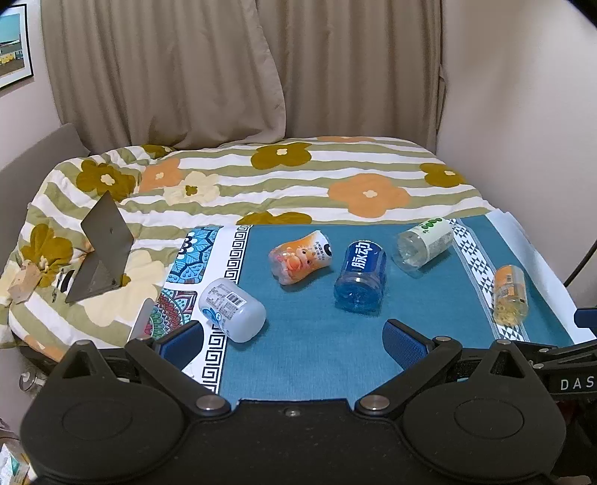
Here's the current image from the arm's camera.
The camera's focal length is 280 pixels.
If the orange-yellow cup seen at (x=509, y=295) and the orange cartoon cup seen at (x=300, y=256) swapped places, on which side of the orange cartoon cup seen at (x=300, y=256) would the orange-yellow cup seen at (x=509, y=295) then be in the image, left or right?
Answer: left
Suppose someone rolled the orange-yellow cup seen at (x=509, y=295) directly at the blue cup seen at (x=360, y=276). Would it head toward the left or right of the photo?
Answer: left
If air were blown at the grey laptop-like stand seen at (x=101, y=246) from the outside inward toward the photo's middle, which way would the grey laptop-like stand seen at (x=101, y=246) be pushed, left or right?
Answer: right
If this photo were rotated a quarter turn anticlockwise, which part would the grey laptop-like stand seen at (x=101, y=246) end up in, top or bottom?
Answer: bottom
Suppose each object is pasted where the other one was. Is the white cup seen at (x=231, y=309) now to the right or left of the blue cup seen at (x=360, y=276)?
Answer: right
